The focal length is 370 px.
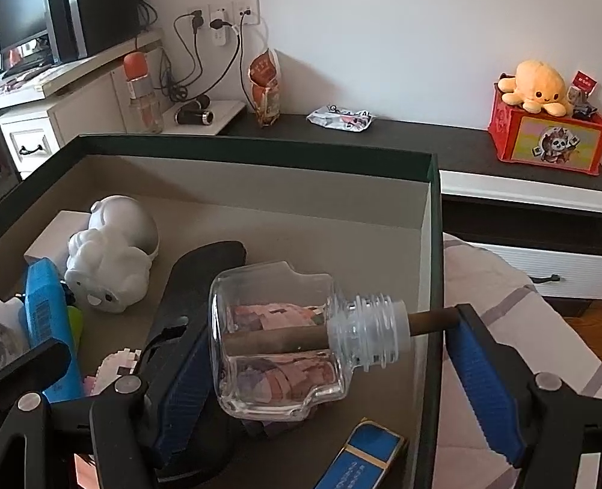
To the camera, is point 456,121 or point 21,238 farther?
point 456,121

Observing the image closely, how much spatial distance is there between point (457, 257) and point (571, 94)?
1.005 meters

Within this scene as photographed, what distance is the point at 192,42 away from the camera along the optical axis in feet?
3.474

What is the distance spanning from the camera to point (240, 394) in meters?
0.099

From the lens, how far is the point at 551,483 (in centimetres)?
4.1

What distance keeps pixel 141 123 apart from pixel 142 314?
101.3cm

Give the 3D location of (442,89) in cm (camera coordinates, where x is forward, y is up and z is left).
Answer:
(98.3, 46.3, -41.9)

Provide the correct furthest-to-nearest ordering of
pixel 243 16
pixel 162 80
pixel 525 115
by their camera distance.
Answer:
pixel 162 80
pixel 243 16
pixel 525 115

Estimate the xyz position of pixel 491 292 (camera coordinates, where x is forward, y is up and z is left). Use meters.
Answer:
(0.186, -0.029, -0.104)

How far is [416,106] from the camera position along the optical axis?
1042 millimetres

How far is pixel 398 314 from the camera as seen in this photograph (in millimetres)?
100

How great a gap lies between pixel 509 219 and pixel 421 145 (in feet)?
1.033

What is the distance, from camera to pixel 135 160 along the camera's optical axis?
0.848 feet

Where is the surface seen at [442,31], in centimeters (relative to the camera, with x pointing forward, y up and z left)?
(86.7, 60.0, -39.3)

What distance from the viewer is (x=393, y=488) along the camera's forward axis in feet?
0.377

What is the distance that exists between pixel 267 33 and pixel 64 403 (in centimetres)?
115.6

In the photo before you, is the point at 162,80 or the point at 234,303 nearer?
the point at 234,303

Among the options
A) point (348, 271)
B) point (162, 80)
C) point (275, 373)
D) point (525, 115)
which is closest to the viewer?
point (275, 373)

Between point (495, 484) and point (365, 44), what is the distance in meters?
1.090

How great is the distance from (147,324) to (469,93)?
3.582ft

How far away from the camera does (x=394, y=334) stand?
0.323ft

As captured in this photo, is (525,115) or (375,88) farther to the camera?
(375,88)

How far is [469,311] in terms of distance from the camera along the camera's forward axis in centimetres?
10.1
